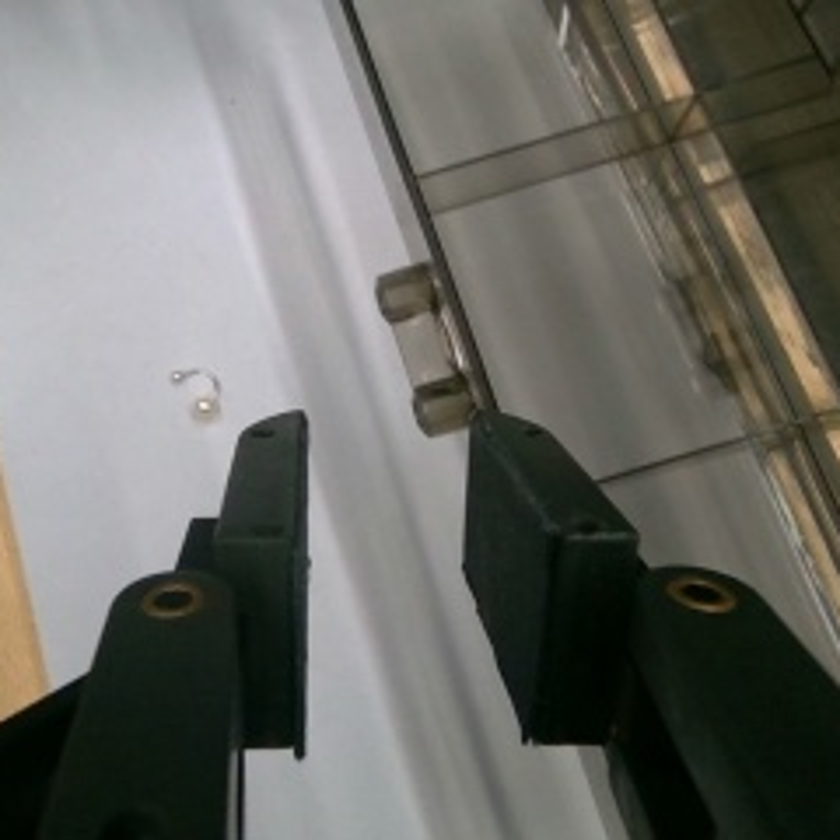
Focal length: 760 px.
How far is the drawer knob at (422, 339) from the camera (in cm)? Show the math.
Physical span ~ 3.5 cm
Edge pixels: (400, 267), (450, 431)
Span in pixels = sqrt((450 - 400)**2 + (431 - 267)**2) = 171 px
Depth = focal length * physical span / span in pixels = 760 * 3.5 / 171 = 15.6 cm
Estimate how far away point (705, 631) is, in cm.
6.5
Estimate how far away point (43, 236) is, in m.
0.212
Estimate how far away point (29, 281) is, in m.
0.209
